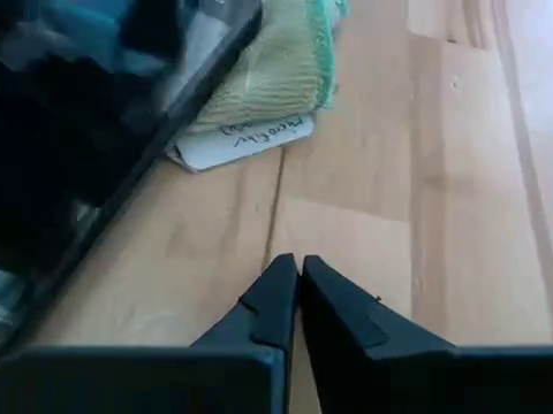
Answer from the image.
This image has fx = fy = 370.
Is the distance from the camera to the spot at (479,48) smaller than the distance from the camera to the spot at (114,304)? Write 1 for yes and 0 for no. 0
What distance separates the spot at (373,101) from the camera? roughly 14.8 centimeters
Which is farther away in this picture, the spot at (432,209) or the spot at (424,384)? the spot at (432,209)
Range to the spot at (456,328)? roughly 10.8 centimeters
